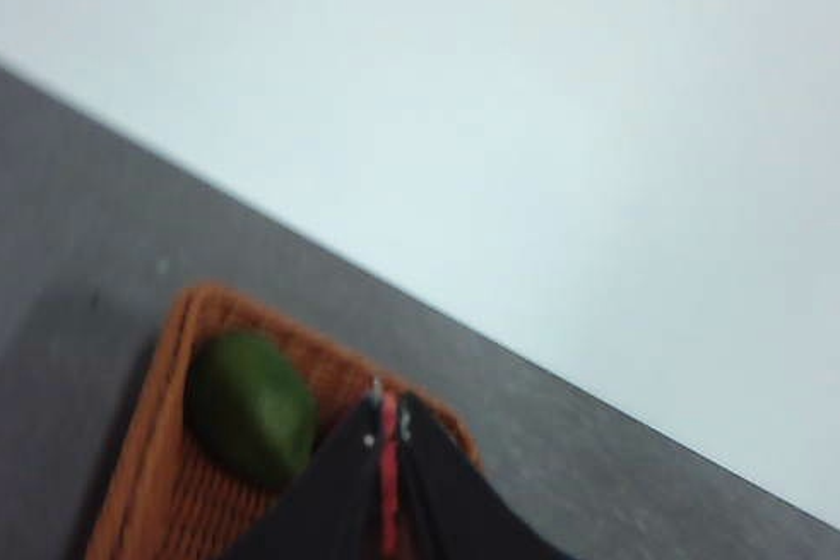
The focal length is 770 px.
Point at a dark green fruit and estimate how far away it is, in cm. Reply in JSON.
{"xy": [250, 410], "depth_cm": 37.7}
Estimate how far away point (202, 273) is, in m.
0.586
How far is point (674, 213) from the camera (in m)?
0.813
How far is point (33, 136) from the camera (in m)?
0.608
